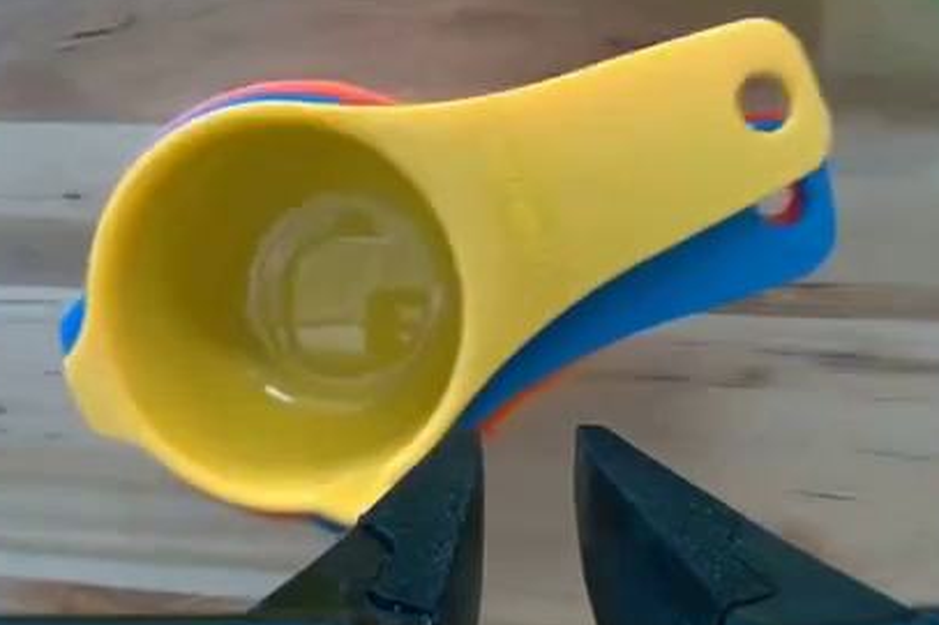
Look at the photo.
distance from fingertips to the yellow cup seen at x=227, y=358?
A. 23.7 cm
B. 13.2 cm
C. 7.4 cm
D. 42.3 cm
C. 7.4 cm
